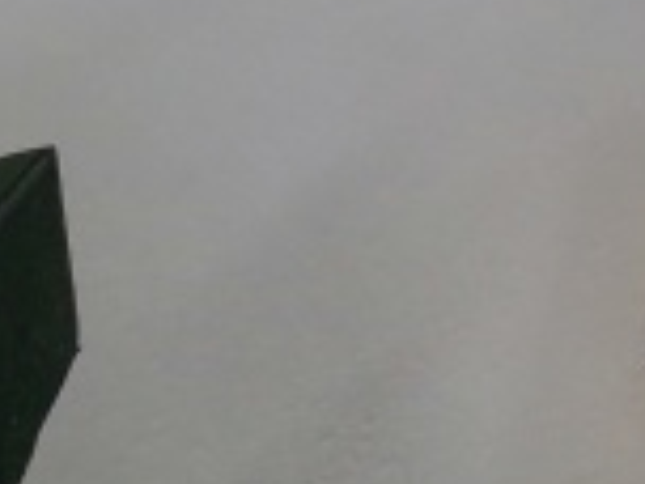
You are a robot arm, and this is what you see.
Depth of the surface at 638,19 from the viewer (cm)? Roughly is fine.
It's about 23 cm away.
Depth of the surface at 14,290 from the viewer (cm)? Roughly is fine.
It's about 9 cm away.
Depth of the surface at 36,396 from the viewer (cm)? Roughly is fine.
It's about 10 cm away.
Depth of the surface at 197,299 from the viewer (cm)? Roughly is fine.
It's about 19 cm away.
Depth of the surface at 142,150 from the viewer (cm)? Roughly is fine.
It's about 21 cm away.
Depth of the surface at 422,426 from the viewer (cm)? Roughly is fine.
It's about 19 cm away.
